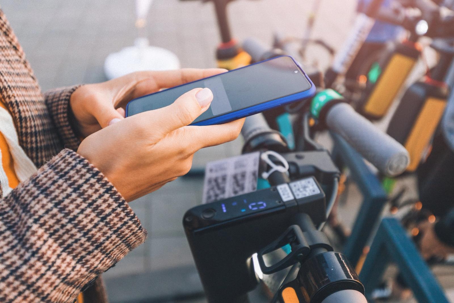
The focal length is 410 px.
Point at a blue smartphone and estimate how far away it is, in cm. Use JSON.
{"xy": [239, 91], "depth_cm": 36.7}
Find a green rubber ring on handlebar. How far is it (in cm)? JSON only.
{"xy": [323, 100], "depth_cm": 39.8}
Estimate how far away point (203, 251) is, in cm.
31.3
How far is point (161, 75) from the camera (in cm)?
41.7
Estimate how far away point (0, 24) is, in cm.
34.8
